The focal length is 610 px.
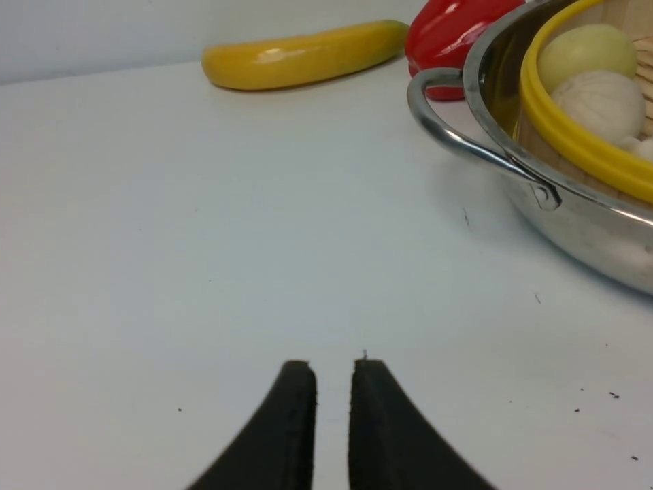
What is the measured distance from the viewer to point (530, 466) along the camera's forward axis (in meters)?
0.241

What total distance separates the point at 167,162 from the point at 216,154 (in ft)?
0.113

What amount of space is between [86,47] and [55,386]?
0.356 metres

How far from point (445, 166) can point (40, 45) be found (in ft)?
1.225

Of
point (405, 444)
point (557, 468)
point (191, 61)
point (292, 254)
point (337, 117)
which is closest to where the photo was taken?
point (405, 444)

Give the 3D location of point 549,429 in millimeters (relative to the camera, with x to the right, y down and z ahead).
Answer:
(91, 76, 252)

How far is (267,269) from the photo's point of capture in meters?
0.338

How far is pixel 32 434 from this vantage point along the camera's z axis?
27.0cm

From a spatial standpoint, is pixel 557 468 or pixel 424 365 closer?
pixel 557 468

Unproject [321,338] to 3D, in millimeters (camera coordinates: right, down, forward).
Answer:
(-2, 46, 298)

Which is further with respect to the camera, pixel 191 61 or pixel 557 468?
pixel 191 61

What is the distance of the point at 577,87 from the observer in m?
0.307

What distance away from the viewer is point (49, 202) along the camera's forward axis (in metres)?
0.405

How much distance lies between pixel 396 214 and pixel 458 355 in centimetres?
10.9

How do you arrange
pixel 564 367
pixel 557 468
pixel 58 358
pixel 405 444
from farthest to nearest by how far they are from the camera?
pixel 58 358 → pixel 564 367 → pixel 557 468 → pixel 405 444

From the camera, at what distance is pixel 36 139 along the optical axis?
0.469 metres

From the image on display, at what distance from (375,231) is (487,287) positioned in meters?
0.073

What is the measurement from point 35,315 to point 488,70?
0.281m

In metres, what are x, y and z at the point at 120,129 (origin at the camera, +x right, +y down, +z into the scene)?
(-0.157, -0.088, 0.469)

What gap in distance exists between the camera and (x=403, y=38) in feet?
1.655

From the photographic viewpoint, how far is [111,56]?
1.793 ft

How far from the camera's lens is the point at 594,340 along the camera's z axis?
285mm

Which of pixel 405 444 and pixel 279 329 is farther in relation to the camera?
pixel 279 329
